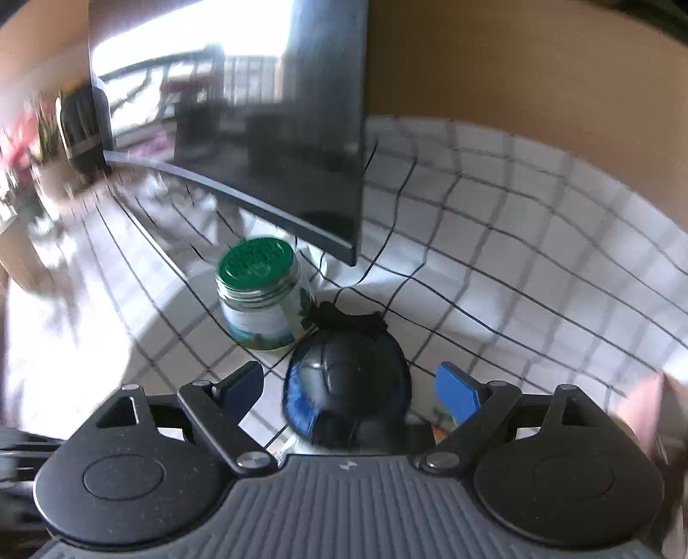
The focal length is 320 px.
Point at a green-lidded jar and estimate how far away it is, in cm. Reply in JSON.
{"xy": [266, 296], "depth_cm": 22.8}
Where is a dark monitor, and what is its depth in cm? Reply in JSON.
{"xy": [240, 97], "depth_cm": 20.7}
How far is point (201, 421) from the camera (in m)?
0.07
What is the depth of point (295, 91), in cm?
17.2
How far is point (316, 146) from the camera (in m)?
0.19
